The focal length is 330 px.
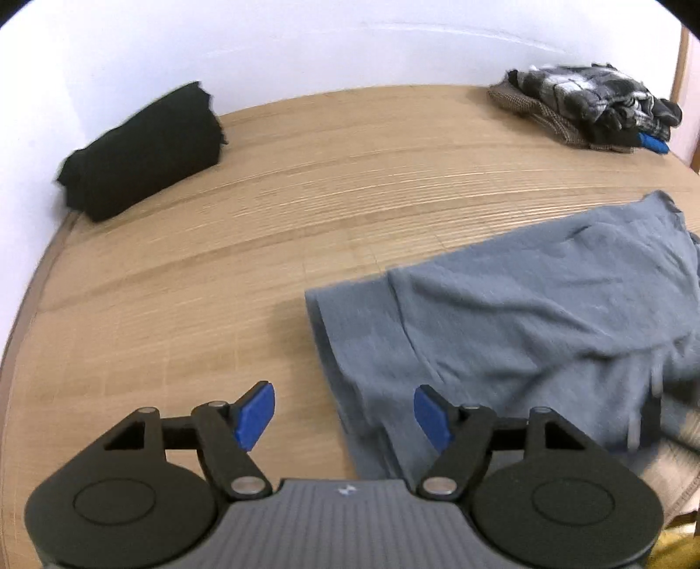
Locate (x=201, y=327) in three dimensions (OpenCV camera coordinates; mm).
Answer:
(-127, 19, 266)

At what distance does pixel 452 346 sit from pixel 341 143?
0.366 m

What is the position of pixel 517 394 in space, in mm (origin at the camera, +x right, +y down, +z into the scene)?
(111, 57, 186)

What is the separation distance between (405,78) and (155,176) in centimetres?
57.0

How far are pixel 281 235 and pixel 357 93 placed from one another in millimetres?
474

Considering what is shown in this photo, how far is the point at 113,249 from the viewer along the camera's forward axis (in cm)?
35.1

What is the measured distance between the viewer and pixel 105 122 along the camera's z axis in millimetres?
482

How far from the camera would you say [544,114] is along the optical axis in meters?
0.461

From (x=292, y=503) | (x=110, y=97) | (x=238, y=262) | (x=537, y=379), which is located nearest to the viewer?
(x=292, y=503)

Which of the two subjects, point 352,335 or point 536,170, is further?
point 536,170

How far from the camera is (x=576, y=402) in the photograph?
17.4 centimetres

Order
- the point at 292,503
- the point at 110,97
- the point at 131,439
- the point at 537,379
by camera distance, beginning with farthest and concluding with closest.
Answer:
the point at 110,97
the point at 537,379
the point at 131,439
the point at 292,503

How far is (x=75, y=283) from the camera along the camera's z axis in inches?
12.76

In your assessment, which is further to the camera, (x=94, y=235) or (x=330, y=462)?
(x=94, y=235)

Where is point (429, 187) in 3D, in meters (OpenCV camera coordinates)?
(0.098, -0.141, 0.360)

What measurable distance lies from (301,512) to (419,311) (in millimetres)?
178

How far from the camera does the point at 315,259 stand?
30.1 centimetres

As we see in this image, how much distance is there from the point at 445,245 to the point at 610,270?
17.4cm

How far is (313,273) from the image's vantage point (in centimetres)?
29.1

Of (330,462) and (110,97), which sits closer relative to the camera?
(330,462)

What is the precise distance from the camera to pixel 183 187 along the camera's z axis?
1.366 ft

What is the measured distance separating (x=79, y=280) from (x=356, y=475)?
0.412 m

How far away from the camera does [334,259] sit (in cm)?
29.9
